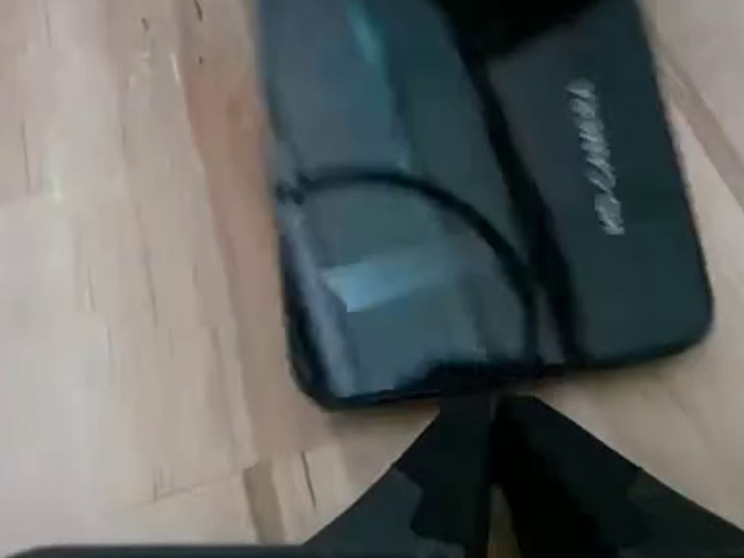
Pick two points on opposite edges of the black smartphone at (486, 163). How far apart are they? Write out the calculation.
True span ≈ 7.9 cm
Edges: (273, 185), (672, 144)
Span in the image = √((672 − 273)² + (185 − 144)²) = 401 px
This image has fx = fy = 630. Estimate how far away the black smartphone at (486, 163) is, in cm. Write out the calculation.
Distance = focal length × true span / span in the image = 630 × 7.9 / 401 = 12.4 cm
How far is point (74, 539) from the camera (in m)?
0.107
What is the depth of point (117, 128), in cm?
14.4
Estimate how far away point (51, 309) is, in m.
0.126
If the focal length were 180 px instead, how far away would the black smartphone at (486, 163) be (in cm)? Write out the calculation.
Distance = focal length × true span / span in the image = 180 × 7.9 / 401 = 3.5 cm
